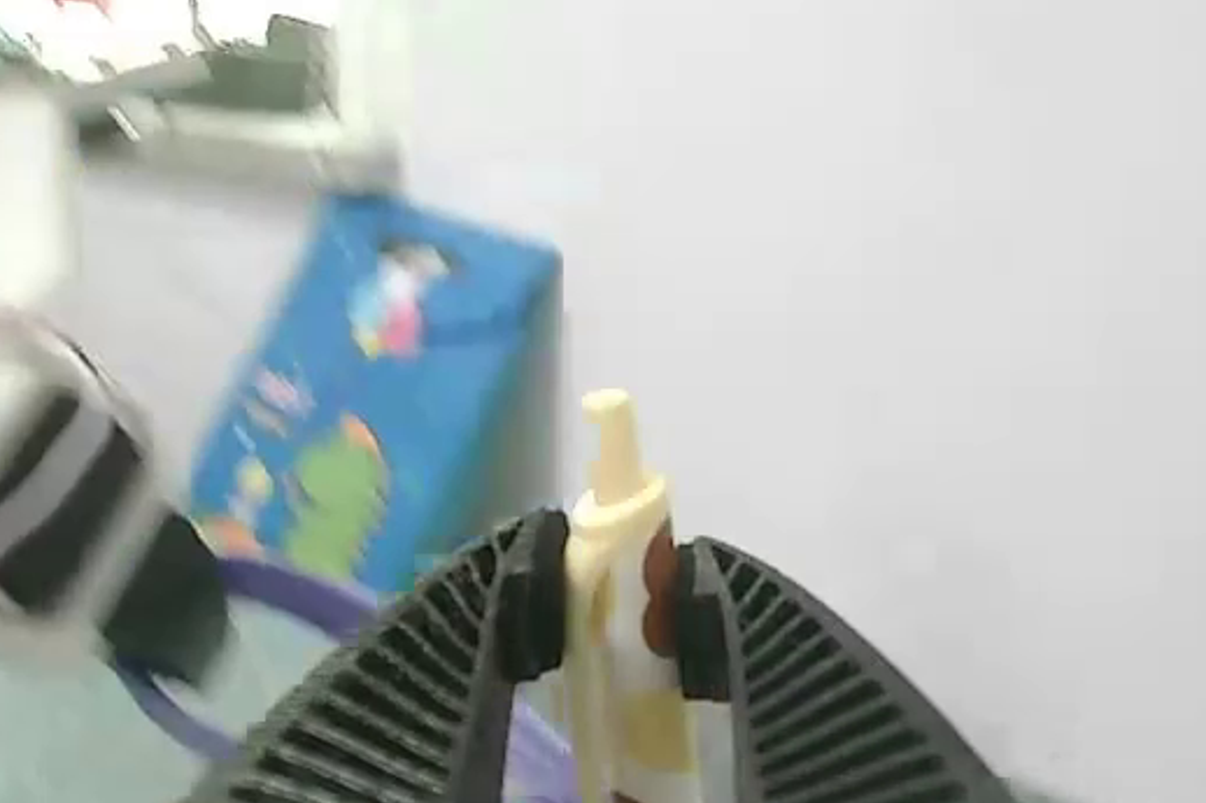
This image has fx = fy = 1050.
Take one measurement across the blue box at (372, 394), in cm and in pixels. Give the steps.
Real span ≈ 21.0 cm
Endpoints: (252, 356), (552, 452)
Span in pixels = √((552 - 252)² + (452 - 356)²) = 315 px
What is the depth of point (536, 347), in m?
0.660
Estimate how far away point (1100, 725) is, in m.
0.510
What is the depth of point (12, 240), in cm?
19.0
